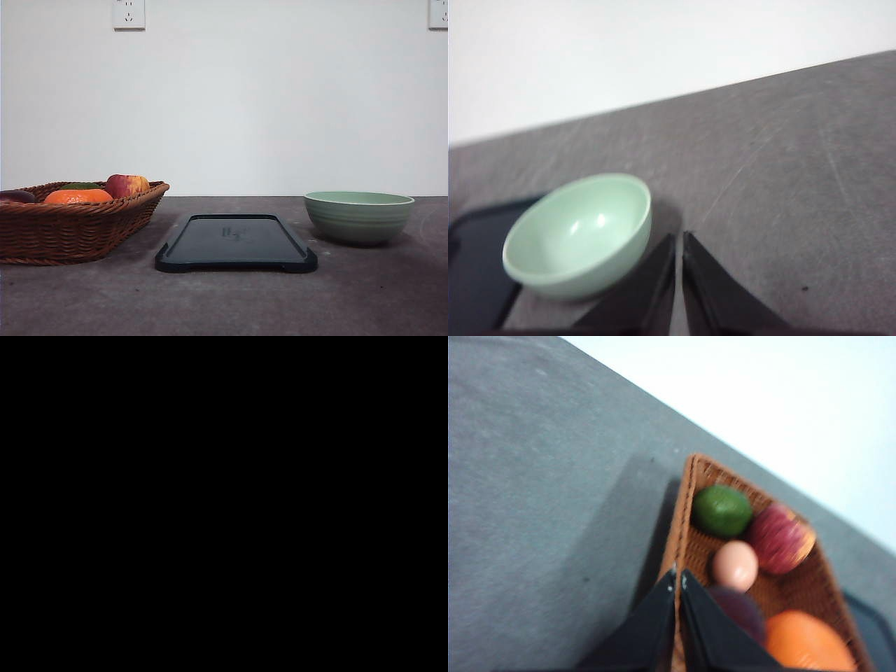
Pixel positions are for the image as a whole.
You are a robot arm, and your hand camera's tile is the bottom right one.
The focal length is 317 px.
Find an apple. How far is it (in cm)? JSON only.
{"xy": [782, 539], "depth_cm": 34.6}
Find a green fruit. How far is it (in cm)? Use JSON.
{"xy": [721, 511], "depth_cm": 34.4}
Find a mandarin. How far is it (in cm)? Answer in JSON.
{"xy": [809, 644], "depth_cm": 22.7}
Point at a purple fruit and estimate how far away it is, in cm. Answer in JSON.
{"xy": [742, 612], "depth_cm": 21.1}
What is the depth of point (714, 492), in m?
0.349
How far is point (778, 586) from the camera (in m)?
0.376
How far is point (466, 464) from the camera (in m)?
0.271
